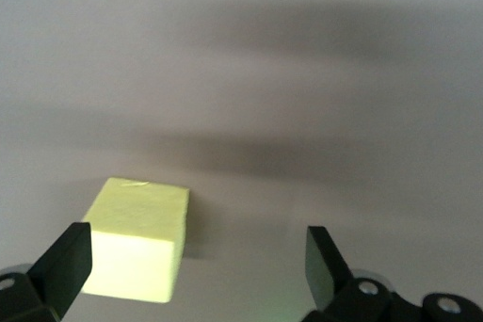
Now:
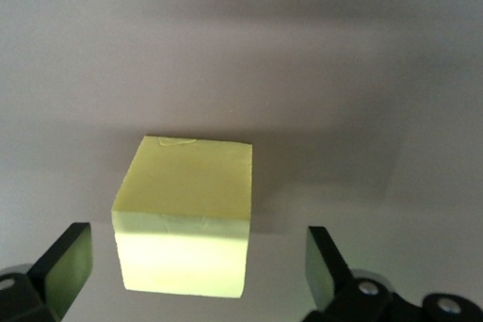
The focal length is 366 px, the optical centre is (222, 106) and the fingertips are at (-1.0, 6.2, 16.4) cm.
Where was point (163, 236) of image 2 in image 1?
[114, 251]
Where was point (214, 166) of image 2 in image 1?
[157, 203]
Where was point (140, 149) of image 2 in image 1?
[105, 187]
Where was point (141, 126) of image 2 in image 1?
[108, 169]
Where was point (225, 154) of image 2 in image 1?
[167, 195]
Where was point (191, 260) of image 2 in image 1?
[133, 270]
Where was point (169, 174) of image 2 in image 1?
[123, 207]
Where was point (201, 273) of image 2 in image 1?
[139, 280]
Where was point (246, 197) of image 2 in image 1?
[178, 227]
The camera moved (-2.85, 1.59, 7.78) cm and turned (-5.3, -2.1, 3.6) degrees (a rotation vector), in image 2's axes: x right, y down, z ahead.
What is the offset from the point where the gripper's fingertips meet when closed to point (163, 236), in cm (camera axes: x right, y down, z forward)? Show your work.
Same point in image 1: (114, 251)
Lens distortion: small
Without the rotation = (114, 251) rotated by (5.3, 2.1, -3.6) degrees = (139, 218)
Shift in x = 139 − 163 = -24 px
Pixels from centre = 139 − 222 = -83 px
Depth = (focal length × move right − pixels from centre × move ahead) ÷ shift = (366 × (-2.85) − (-83) × 7.78) ÷ (-24) = (-1043.1 − (-645.74)) ÷ (-24) = -397.36 ÷ (-24) = 16.6 cm
Right of the camera = (x − centre x) × depth ÷ focal length = (163 − 222) × 16.6 ÷ 366 = -2.7 cm
Down from the camera = (y − centre y) × depth ÷ focal length = (236 − 106) × 16.6 ÷ 366 = 5.9 cm
Offset = (right, down, depth) − fingertips = (-2.7, 5.9, 16.6) − (-1.0, 6.2, 16.4) = (-1.7, -0.3, 0.2) cm
Between the fingers? yes
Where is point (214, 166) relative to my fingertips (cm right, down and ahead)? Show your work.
Same point in image 1: (157, 203)
Lens distortion: small
Without the rotation = (157, 203) rotated by (5.3, 2.1, -3.6) degrees = (177, 170)
Shift in x = 177 − 214 = -37 px
Pixels from centre = 177 − 222 = -45 px
Depth = (focal length × move right − pixels from centre × move ahead) ÷ shift = (366 × (-2.85) − (-45) × 7.78) ÷ (-37) = (-1043.1 − (-350.1)) ÷ (-37) = -693 ÷ (-37) = 18.7 cm
Right of the camera = (x − centre x) × depth ÷ focal length = (214 − 222) × 18.7 ÷ 366 = -0.4 cm
Down from the camera = (y − centre y) × depth ÷ focal length = (166 − 106) × 18.7 ÷ 366 = 3.1 cm
Offset = (right, down, depth) − fingertips = (-0.4, 3.1, 18.7) − (-1.0, 6.2, 16.4) = (0.6, -3.1, 2.3) cm
Between the fingers? no
